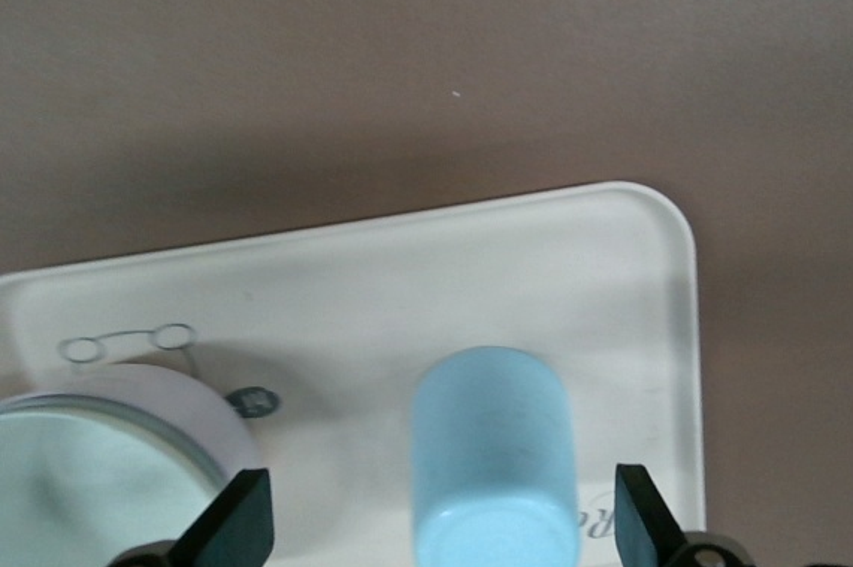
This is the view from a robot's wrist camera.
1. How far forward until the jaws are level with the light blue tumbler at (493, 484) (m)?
0.02 m ahead.
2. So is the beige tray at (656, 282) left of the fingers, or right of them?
I'd say right.
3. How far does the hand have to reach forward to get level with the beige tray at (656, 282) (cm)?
9 cm or so.
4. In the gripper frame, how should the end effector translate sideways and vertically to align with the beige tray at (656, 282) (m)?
You'd move 0.09 m right and 0.04 m up.
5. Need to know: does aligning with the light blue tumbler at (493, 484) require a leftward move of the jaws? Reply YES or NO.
NO
